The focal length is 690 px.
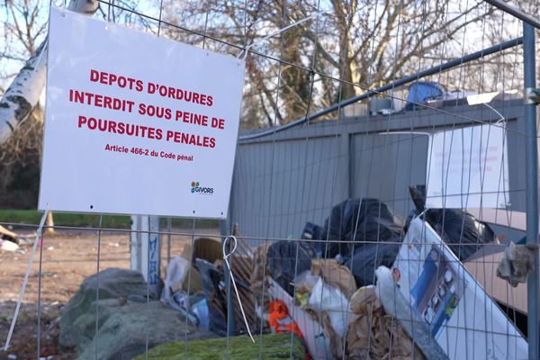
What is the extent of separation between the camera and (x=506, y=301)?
3.45m

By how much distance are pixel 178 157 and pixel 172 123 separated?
0.12 m

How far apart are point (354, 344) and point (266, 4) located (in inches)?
90.1

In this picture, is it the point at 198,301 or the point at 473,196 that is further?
the point at 198,301

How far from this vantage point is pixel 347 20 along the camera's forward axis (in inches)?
134

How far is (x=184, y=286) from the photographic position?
6.72m

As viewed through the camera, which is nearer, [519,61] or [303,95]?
[519,61]

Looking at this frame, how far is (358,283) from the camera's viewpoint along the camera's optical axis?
13.5 ft

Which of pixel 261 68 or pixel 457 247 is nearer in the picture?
pixel 457 247

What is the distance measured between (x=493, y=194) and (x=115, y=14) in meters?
2.00

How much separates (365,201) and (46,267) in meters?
10.8

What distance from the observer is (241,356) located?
11.8 ft

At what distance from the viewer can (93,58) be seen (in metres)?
2.07

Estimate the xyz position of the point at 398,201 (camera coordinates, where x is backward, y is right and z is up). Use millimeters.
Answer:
(-5828, 1077, -178)

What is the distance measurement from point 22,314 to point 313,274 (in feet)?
19.0

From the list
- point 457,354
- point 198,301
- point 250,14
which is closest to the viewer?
point 457,354

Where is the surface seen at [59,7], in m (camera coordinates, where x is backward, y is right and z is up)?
(-1.99, -0.60, 0.49)

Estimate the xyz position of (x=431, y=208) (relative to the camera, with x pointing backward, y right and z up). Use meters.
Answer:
(-3.92, 0.91, -0.16)

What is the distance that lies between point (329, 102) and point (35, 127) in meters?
6.11

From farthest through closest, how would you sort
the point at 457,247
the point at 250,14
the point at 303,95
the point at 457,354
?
the point at 303,95, the point at 250,14, the point at 457,247, the point at 457,354

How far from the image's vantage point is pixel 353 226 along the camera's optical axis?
4258mm

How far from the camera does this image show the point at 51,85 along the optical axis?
197cm

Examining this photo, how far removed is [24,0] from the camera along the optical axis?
5.43m
